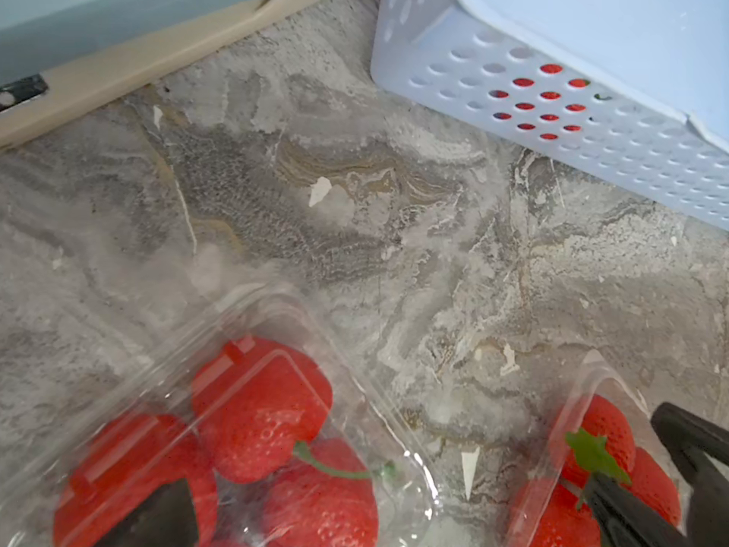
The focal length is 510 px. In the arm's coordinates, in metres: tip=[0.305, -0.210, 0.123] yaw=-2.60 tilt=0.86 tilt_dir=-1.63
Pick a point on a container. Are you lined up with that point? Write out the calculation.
Container: at (645, 29)
Going straight down, the gripper lands at: (307, 430)
Error right in the picture ≈ 0.226 m
Error up in the picture ≈ 0.205 m
Picture right, in the arm's axes = (cos(yaw), sin(yaw)) = (cos(-2.60), sin(-2.60)) = (-0.857, -0.516)
Picture up, in the arm's axes = (-sin(yaw), cos(yaw)) = (0.516, -0.857)
Move = error right × picture right + error up × picture up = 0.226 × (-0.857, -0.516) + 0.205 × (0.516, -0.857) = (-0.088, -0.292) m
New position = tip + move = (0.305, -0.210) + (-0.088, -0.292) = (0.217, -0.502) m
Length of the move = √((-0.088)² + (-0.292)²) = 0.305 m
Lined up (within 0.02 m)? 0.305 ≥ 0.02, so no
